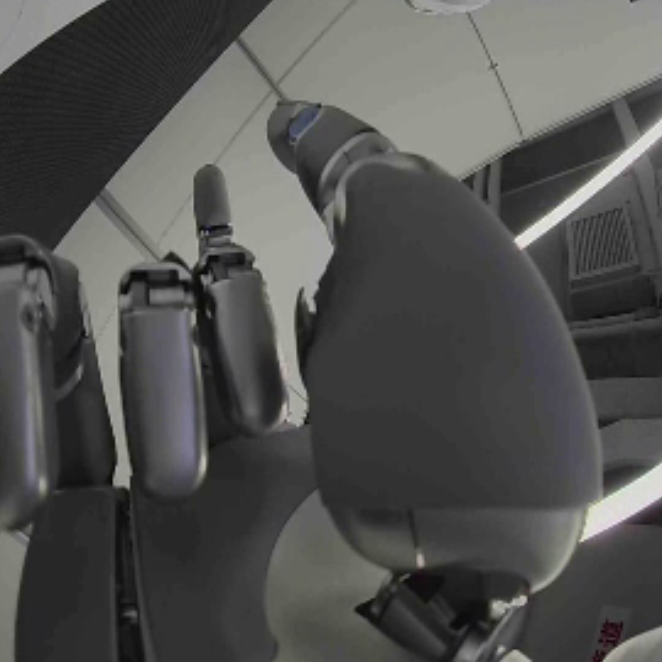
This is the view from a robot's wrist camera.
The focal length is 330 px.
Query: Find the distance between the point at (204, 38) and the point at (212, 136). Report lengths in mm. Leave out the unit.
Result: 523
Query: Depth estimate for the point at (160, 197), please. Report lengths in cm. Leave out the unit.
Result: 115.4
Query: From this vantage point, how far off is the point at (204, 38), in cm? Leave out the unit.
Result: 56.6
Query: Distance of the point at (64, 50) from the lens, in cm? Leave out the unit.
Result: 19.2
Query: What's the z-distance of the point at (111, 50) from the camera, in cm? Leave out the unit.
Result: 27.3
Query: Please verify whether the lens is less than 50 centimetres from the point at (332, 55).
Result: No
